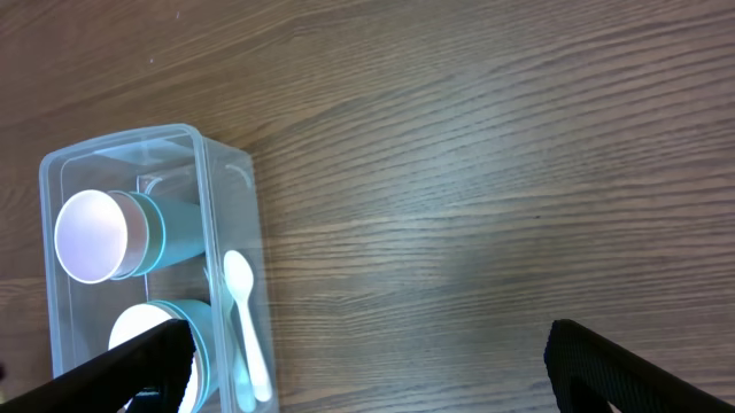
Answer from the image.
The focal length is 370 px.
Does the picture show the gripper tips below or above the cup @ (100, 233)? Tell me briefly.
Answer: In the picture, the gripper tips are below the cup @ (100, 233).
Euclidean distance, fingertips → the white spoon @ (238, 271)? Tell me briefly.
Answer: 308 mm.
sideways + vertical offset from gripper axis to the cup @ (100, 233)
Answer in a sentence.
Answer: Aligning the claw with the cup @ (100, 233) in the gripper frame takes 213 mm to the left and 73 mm down.
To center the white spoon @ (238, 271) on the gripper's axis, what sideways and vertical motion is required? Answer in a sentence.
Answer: Move 128 mm to the left and 145 mm down.
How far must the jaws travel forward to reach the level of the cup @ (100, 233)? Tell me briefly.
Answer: 187 mm in the pointing direction.
